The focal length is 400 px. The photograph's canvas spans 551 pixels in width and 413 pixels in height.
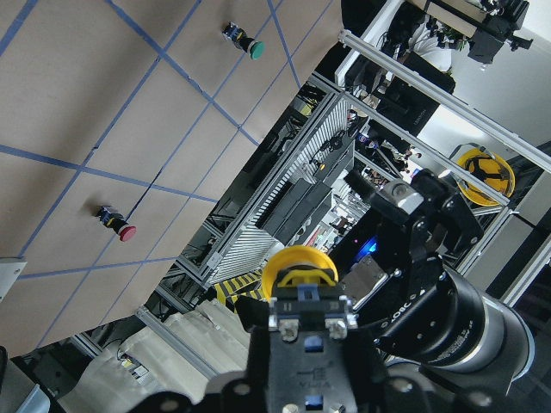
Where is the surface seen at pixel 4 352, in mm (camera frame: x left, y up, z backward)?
(391, -207, -568)

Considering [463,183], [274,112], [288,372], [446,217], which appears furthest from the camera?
[463,183]

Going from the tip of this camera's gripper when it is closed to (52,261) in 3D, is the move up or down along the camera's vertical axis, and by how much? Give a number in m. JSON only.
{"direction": "down", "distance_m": 0.049}

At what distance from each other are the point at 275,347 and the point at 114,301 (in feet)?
3.843

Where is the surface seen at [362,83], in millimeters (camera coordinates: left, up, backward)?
(-459, 684, -2183)

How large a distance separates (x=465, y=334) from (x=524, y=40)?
149.2 cm

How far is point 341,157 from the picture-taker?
2627 mm

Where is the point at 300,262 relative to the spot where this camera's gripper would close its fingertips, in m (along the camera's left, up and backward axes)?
(0.002, 0.033, -0.020)

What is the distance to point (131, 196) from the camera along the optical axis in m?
0.881

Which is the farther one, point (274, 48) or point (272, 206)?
point (272, 206)

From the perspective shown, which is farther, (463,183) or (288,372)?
(463,183)

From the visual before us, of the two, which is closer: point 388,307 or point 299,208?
point 388,307

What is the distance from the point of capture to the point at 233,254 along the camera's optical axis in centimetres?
212.7

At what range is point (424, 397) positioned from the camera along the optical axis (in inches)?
4.23

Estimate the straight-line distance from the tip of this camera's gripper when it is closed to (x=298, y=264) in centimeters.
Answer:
3.7

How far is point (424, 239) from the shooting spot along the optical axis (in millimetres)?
220

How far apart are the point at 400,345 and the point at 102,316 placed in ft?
3.629

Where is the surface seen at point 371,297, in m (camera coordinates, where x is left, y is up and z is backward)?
(-0.055, -0.053, -0.237)

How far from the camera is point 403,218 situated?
0.662 feet

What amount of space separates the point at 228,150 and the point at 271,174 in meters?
0.784

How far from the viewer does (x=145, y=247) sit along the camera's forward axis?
1.114 m

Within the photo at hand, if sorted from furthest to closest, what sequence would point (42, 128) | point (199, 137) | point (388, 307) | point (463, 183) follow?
point (463, 183) → point (199, 137) → point (42, 128) → point (388, 307)

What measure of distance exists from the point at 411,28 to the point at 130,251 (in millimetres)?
1934

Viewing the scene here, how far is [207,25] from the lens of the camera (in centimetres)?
72.6

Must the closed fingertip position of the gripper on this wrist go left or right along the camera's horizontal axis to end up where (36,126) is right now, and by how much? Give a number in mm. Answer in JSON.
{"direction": "left", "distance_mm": 348}

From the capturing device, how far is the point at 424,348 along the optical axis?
0.255 m

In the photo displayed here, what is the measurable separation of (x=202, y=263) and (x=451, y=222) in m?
1.900
